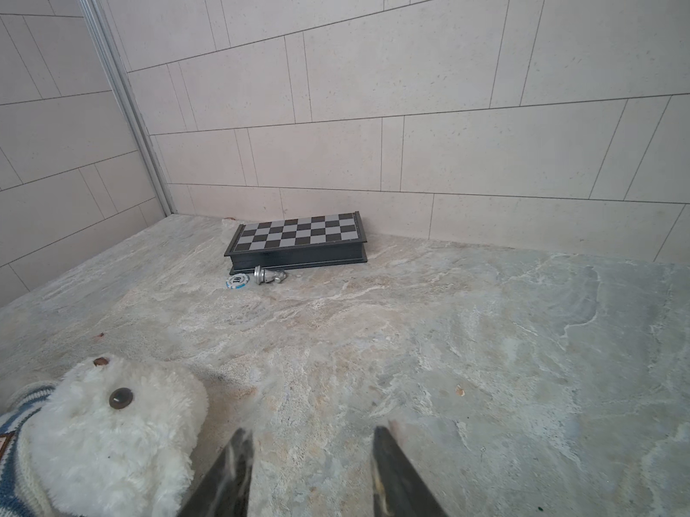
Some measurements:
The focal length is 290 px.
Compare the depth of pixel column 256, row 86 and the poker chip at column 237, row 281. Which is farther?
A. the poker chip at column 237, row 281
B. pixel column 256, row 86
B.
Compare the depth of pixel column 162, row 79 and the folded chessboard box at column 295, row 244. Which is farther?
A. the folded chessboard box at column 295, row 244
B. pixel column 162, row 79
B.
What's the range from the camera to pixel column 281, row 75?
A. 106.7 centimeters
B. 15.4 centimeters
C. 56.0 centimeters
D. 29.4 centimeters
C.
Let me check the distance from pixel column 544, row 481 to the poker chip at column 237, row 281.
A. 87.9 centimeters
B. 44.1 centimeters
B.
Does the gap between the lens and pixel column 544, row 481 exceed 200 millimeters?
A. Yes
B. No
A.
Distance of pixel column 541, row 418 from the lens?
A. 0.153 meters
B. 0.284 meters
B.
